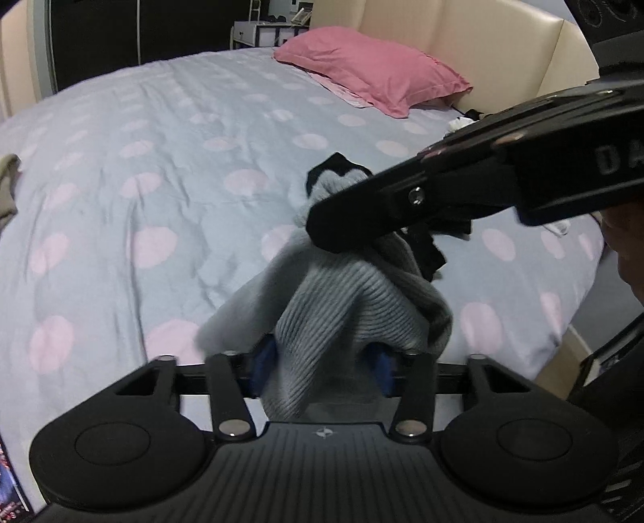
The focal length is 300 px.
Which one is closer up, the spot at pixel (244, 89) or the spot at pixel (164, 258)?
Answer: the spot at pixel (164, 258)
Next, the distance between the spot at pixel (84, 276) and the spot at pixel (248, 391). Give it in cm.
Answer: 31.8 cm
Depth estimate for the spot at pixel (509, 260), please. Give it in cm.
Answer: 41.1 cm
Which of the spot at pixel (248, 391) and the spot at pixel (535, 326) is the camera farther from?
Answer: the spot at pixel (535, 326)
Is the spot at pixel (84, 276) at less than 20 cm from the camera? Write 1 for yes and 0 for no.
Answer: 0
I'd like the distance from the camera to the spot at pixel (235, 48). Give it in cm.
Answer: 168.6 cm
